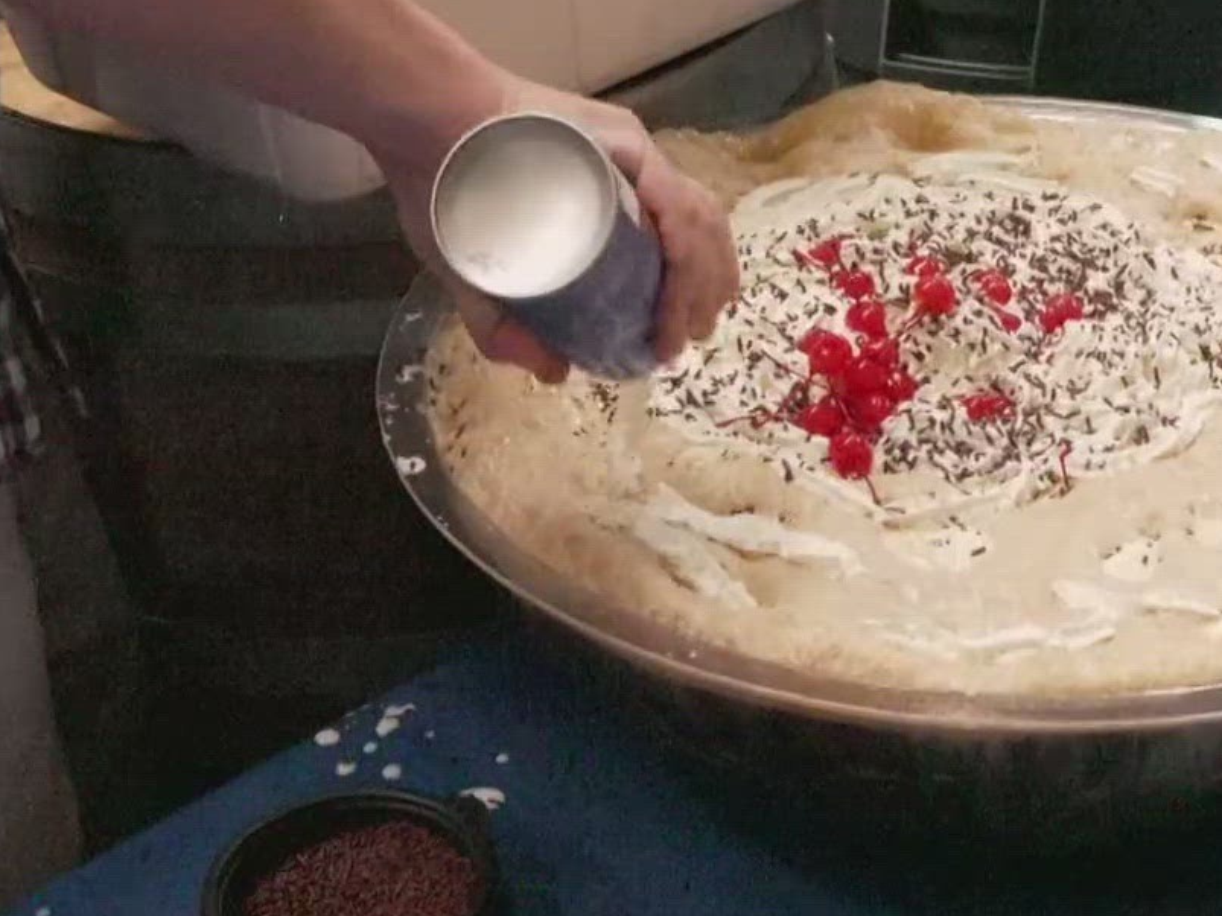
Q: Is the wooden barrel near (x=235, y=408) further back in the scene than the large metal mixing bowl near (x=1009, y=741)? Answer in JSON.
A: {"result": true}
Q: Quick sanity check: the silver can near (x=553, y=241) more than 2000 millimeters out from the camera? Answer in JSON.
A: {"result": false}
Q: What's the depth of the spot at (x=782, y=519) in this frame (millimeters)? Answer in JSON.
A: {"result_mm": 1289}
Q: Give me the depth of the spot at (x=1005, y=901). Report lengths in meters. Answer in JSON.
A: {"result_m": 1.290}
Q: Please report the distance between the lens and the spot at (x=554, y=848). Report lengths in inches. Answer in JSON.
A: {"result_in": 52.1}
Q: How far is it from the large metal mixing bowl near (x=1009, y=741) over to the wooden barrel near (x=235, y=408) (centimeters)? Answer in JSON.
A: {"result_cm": 58.6}
